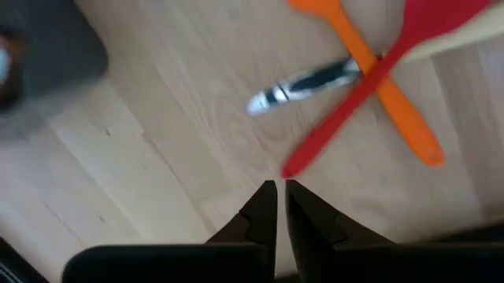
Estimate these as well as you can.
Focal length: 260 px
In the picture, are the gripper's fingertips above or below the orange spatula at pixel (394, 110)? The gripper's fingertips appear below the orange spatula at pixel (394, 110) in the picture.
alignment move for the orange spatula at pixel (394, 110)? Shift 0.094 m to the right and 0.015 m up.
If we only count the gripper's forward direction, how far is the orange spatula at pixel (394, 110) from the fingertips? Approximately 0.090 m.
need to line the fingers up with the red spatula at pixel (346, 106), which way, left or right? Going by the photo, right.
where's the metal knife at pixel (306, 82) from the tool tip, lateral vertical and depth Go 0.030 m to the right, 0.033 m up and 0.105 m forward.
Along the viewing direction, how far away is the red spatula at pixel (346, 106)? About 0.196 m from the camera.
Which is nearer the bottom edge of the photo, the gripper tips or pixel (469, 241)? Pixel (469, 241) is closer to the bottom edge than the gripper tips.
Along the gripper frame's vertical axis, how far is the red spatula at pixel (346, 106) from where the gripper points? 0.016 m up in the wrist view.
